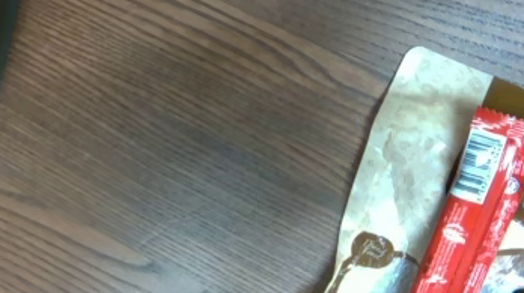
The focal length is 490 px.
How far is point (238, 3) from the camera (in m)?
0.26
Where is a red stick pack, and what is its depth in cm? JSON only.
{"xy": [509, 141], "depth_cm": 21.5}
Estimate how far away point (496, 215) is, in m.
0.22
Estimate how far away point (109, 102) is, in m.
0.29
